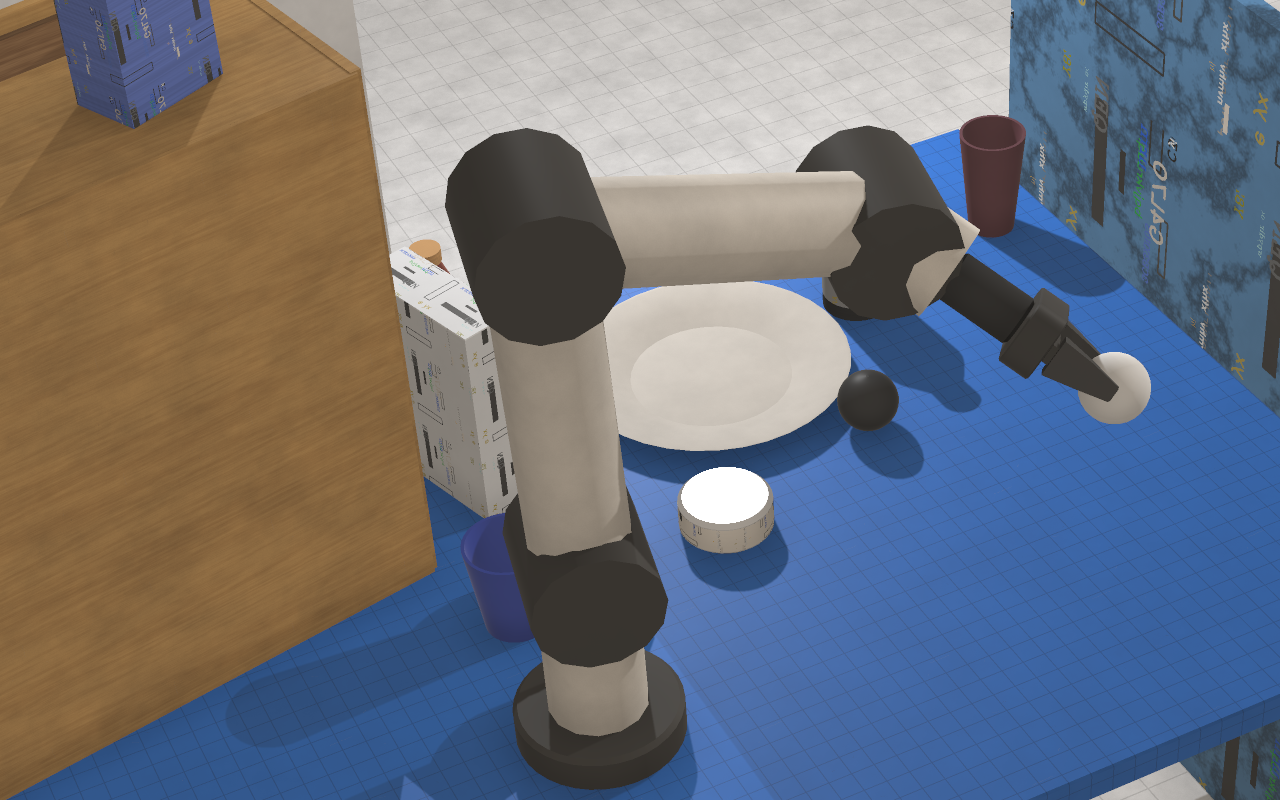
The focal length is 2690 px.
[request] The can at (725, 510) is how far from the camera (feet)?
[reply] ~7.7 feet.
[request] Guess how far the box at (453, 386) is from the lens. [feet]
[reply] ~7.7 feet.
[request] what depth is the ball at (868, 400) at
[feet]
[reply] ~8.0 feet.
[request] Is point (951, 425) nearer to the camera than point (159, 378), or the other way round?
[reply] Point (159, 378).
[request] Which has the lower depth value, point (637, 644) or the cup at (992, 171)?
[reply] Point (637, 644).
